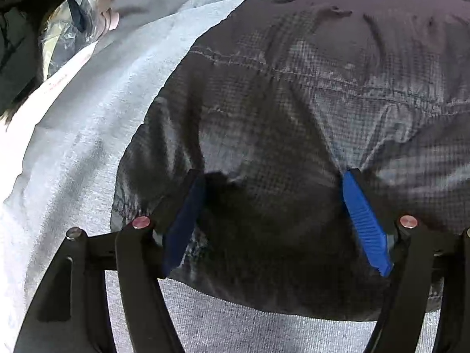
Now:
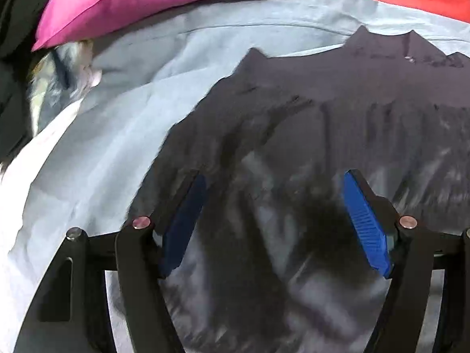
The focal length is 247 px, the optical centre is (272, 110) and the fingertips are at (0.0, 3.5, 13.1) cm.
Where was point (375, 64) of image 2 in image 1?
out of view
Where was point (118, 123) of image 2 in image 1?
[136, 53]
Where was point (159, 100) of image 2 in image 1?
[182, 28]
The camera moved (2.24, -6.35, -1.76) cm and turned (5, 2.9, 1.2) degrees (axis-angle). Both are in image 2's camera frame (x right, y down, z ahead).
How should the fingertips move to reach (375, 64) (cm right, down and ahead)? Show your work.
Match in image 1: out of view, so can't triangulate
Estimated depth ≈ 27.0 cm
Right of the camera ≈ 12.2 cm
Down from the camera ≈ -5.4 cm
Offset = (right, down, depth) − fingertips = (12.2, -5.4, 27.0) − (0.0, 3.5, 13.1) = (12.2, -8.9, 13.9) cm
Between the fingers? no
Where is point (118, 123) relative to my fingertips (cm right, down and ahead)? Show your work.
Match in image 1: (136, 53)
Lens distortion: too large to triangulate
Estimated depth ≈ 28.0 cm
Right of the camera ≈ -20.4 cm
Down from the camera ≈ 1.7 cm
Offset = (right, down, depth) − fingertips = (-20.4, 1.7, 28.0) − (0.0, 3.5, 13.1) = (-20.4, -1.8, 14.9) cm
Between the fingers? no
